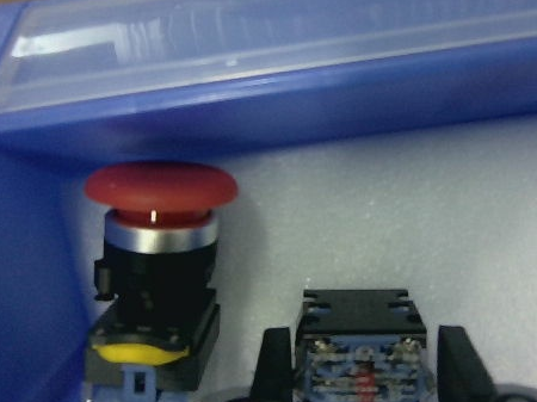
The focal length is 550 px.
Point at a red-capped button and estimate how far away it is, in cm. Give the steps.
Location: (156, 195)
Opposite edges: (86, 194), (236, 194)
Size in pixels = 236 - 86 = 150 px
Physical size: about 3.8 cm
Distance from the camera = focal length * physical size / size in pixels = 550 * 3.8 / 150 = 13.9 cm
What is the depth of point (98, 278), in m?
0.142
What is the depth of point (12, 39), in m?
0.135
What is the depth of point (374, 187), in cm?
17.1
